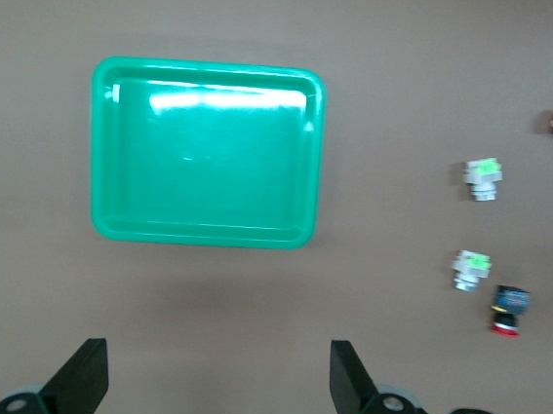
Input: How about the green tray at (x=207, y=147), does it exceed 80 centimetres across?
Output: no
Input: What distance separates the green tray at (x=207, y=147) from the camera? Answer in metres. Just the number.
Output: 0.576
